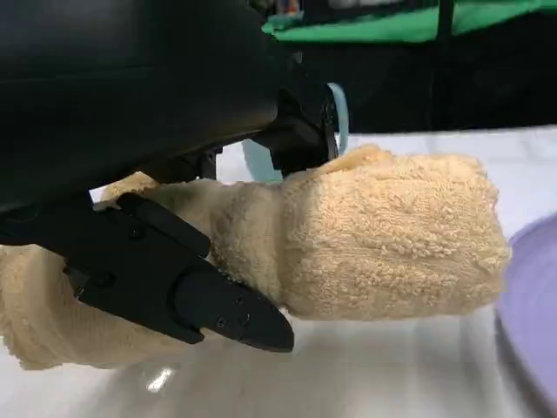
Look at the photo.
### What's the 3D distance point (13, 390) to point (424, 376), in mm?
Around 213 millimeters.

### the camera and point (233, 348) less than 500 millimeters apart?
yes

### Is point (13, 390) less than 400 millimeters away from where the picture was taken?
yes

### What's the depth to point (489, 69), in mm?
Around 586 millimeters.

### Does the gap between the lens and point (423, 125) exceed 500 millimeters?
yes

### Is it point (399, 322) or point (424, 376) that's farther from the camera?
I think point (399, 322).

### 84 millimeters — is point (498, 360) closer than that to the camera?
no

